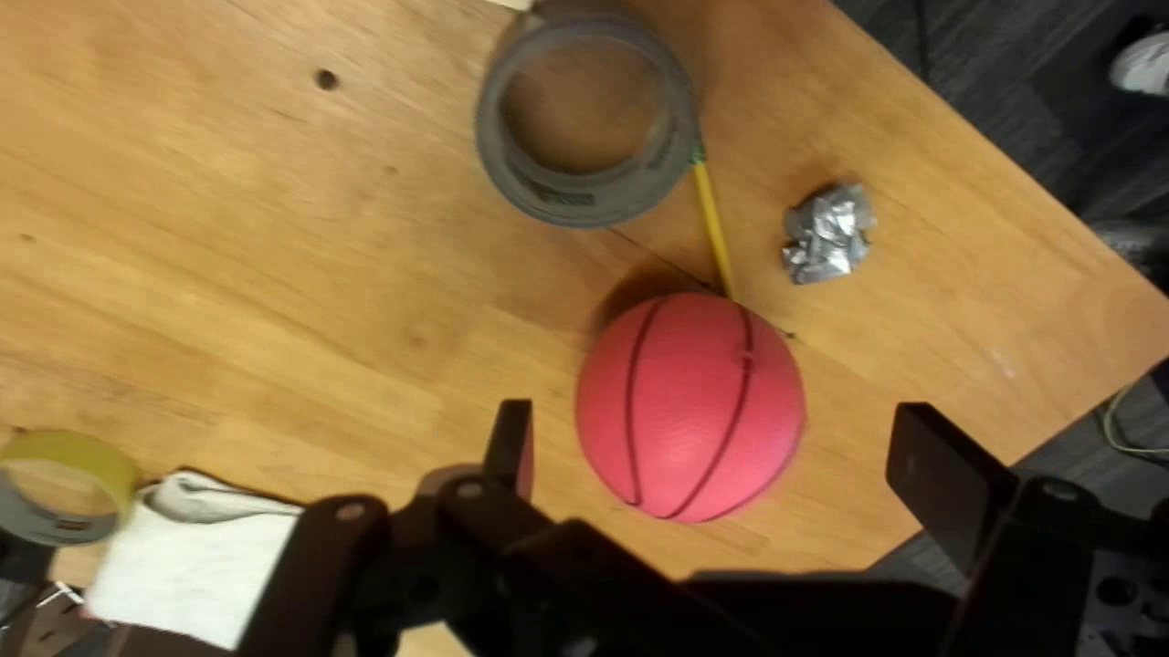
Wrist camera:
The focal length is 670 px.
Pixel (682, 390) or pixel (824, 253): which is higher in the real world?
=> It's pixel (682, 390).
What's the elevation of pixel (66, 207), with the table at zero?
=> Its height is 0 millimetres.
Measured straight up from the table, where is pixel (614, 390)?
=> It's 78 millimetres up.
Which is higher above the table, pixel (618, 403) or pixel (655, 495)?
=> It's pixel (655, 495).
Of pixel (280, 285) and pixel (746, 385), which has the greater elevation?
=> Pixel (746, 385) is higher.
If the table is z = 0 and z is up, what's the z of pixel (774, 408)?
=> It's 100 millimetres up.
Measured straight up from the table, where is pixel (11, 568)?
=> Its height is 16 millimetres.
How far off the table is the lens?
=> It's 321 millimetres up.
